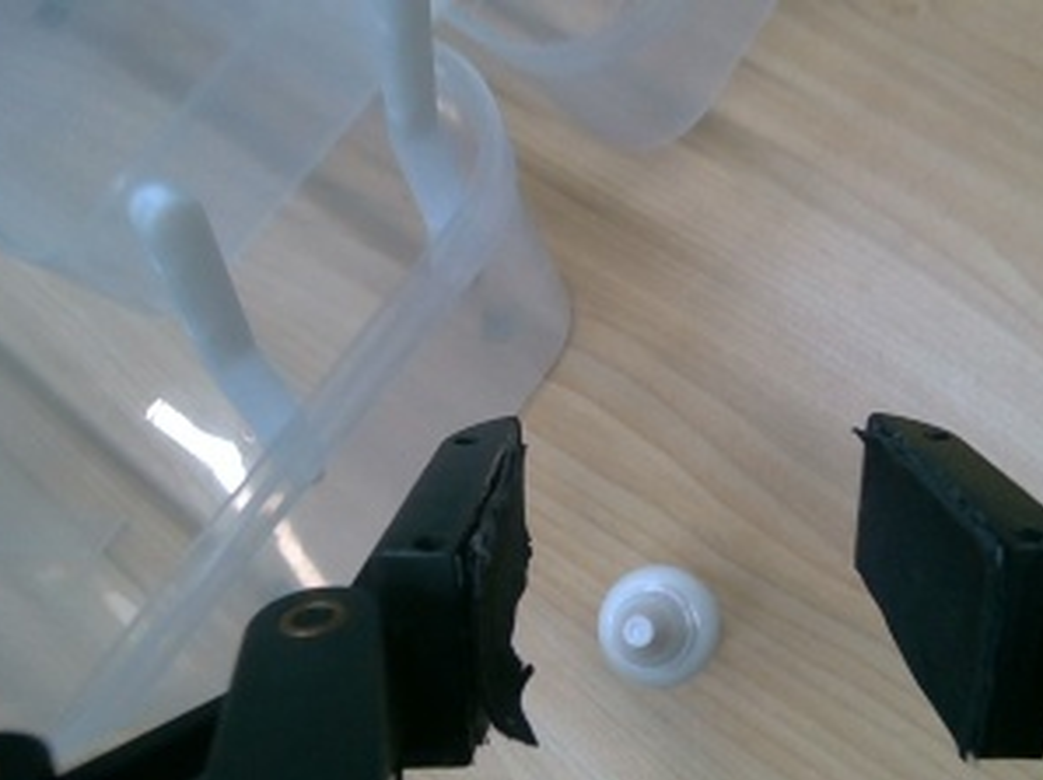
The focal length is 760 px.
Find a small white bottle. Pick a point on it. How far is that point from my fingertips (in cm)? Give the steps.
Where the fingertips would meet: at (692, 464), depth ≈ 11.2 cm
Small white bottle: at (663, 617), depth ≈ 17.1 cm
Forward = object depth − fingertip depth = 17.1 − 11.2 = 5.9 cm
Right of the fingertips ≈ -0.2 cm
Down from the fingertips ≈ 3.8 cm
Straight-line distance = √(forward² + right² + down²) = √(5.9² + (-0.2)² + 3.8²) = 7.0 cm
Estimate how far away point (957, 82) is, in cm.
26.6
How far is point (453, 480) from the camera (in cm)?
8.6
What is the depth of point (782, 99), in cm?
27.3
